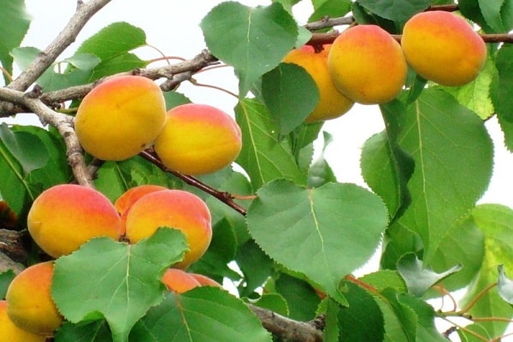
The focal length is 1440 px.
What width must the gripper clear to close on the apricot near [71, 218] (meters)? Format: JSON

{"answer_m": 0.042}

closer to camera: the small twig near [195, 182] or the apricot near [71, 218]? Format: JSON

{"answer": "apricot"}

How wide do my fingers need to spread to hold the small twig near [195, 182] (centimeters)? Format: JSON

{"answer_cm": 0.4}

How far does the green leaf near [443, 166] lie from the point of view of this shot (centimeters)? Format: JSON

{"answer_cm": 90.6}

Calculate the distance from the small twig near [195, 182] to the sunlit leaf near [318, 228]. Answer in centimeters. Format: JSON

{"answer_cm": 8.6}

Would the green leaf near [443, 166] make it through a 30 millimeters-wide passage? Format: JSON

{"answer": false}

